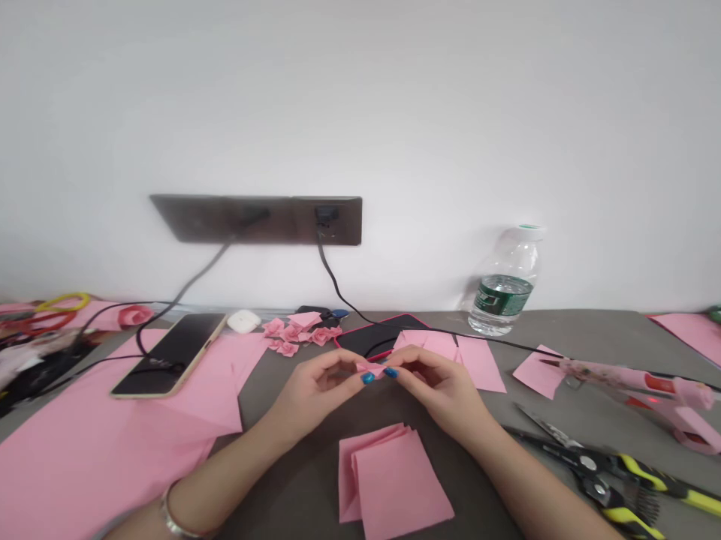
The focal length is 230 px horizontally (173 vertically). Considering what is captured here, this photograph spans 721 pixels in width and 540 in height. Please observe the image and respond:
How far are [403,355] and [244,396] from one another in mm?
206

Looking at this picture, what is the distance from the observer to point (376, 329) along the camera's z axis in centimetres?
47.0

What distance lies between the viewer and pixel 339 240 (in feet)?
1.029

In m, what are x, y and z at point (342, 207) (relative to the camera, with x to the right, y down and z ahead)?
(-0.022, -0.101, 0.286)

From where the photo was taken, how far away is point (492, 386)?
288mm

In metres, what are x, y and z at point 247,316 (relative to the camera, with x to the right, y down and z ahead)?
(-0.185, 0.102, 0.379)

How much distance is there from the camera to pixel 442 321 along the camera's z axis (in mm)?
407

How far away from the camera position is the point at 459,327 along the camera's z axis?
0.392 metres

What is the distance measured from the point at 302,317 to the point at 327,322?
4.4 cm

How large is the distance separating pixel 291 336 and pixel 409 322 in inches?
8.31

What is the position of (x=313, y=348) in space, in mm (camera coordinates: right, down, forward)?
(-70, 157, 350)

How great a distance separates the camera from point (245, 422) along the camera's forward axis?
0.252 m

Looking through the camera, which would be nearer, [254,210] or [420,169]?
[254,210]

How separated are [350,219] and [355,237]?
0.100ft

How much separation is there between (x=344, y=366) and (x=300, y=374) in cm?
6.6

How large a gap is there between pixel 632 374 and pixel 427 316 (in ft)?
0.775

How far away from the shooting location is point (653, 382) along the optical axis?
23.3cm

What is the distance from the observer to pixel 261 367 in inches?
12.34

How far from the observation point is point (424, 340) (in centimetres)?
34.8
